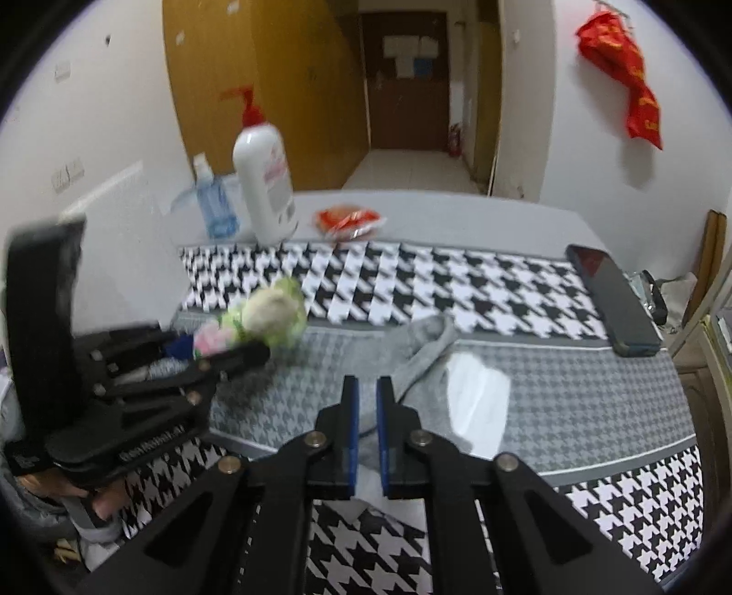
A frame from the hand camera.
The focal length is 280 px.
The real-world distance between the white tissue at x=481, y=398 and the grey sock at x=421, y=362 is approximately 0.048 m.
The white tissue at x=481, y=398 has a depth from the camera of 0.168 m.
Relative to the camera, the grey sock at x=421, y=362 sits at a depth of 0.174 m.
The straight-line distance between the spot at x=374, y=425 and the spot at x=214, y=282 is 0.246 m.
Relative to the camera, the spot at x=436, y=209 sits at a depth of 0.365 m.
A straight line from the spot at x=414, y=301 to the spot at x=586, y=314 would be 0.178 m long.
